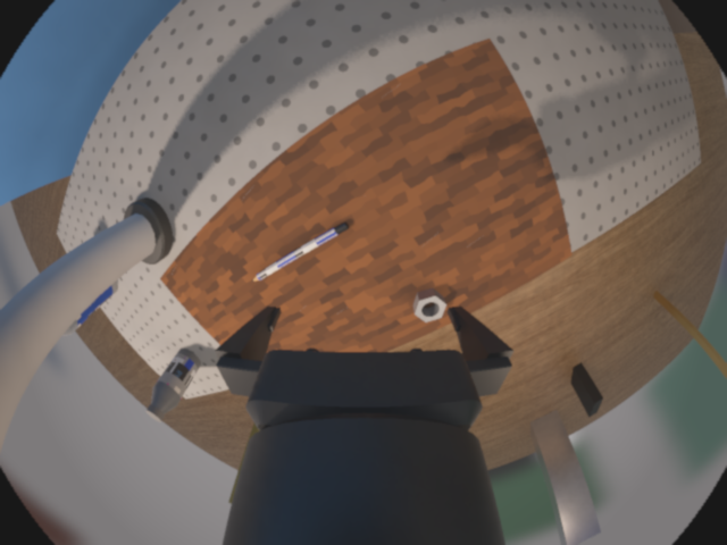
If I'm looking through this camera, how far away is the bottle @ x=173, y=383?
30.4 cm from the camera.
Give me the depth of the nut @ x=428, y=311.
Close to 28.9 cm.
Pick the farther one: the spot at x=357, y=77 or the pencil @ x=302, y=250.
The farther one is the pencil @ x=302, y=250.
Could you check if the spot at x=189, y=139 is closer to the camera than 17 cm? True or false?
false
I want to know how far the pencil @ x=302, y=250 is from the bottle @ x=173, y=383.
roughly 31.8 cm
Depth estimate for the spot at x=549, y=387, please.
It's roughly 175.8 cm from the lens.
